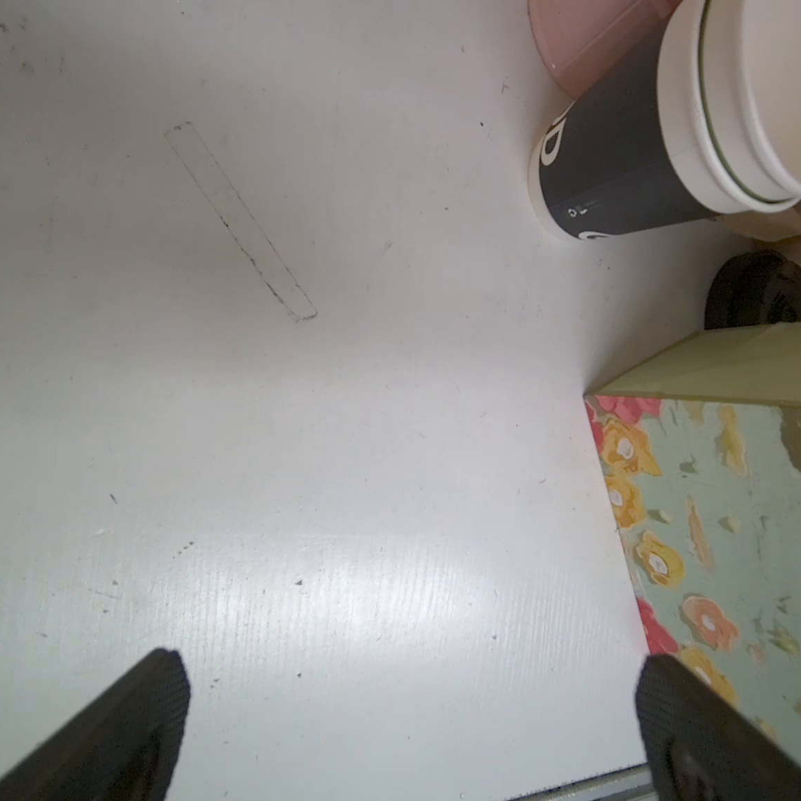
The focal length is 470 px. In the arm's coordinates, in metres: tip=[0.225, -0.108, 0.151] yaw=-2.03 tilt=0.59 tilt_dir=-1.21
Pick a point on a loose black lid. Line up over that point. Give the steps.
Loose black lid: at (760, 289)
Where the gripper would land: (284, 519)
Error right in the picture ≈ 0.306 m
Error up in the picture ≈ 0.121 m
Picture right, in the arm's axes = (cos(yaw), sin(yaw)) = (cos(-2.03), sin(-2.03)) = (-0.443, -0.896)
Picture up, in the arm's axes = (-sin(yaw), cos(yaw)) = (0.896, -0.443)
Move = error right × picture right + error up × picture up = 0.306 × (-0.443, -0.896) + 0.121 × (0.896, -0.443) = (-0.027, -0.328) m
Goal = tip + move = (0.225, -0.108) + (-0.027, -0.328) = (0.198, -0.436) m
Length of the move = √((-0.027)² + (-0.328)²) = 0.329 m
Lined up before moving (within 0.02 m)? 0.329 ≥ 0.02, so no
